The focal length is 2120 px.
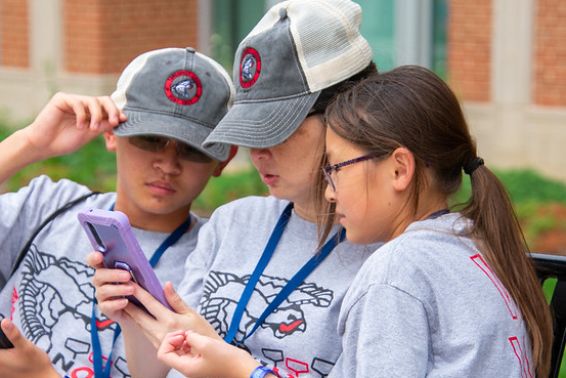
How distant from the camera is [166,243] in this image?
5.90m

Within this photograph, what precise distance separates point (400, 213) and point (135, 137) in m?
1.18

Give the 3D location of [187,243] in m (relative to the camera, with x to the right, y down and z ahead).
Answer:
(-0.27, 0.15, 5.96)

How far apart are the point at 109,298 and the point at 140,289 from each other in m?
0.16

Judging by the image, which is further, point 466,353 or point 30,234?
point 30,234

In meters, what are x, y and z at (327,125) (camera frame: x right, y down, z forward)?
(0.10, -0.15, 4.94)

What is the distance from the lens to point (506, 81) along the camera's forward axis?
17.5 meters

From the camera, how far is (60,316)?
19.0 feet

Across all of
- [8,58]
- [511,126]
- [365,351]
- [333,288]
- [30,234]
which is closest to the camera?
[365,351]

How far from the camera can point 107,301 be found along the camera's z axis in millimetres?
5028

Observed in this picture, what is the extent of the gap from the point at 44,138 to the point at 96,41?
1553cm

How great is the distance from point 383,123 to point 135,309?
0.83 metres

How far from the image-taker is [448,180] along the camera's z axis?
15.9ft

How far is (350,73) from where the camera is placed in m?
5.07

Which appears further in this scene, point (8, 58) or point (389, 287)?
point (8, 58)

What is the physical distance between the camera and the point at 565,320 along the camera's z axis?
5.23m

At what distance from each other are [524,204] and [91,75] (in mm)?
7199

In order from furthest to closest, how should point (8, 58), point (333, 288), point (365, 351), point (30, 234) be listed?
point (8, 58) > point (30, 234) > point (333, 288) > point (365, 351)

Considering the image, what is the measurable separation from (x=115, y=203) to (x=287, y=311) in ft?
4.12

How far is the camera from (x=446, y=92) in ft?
15.6

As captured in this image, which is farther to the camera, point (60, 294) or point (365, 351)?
point (60, 294)

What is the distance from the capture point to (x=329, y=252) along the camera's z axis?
514 cm

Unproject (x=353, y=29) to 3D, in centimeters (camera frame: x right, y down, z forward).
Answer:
(17, -39, 518)
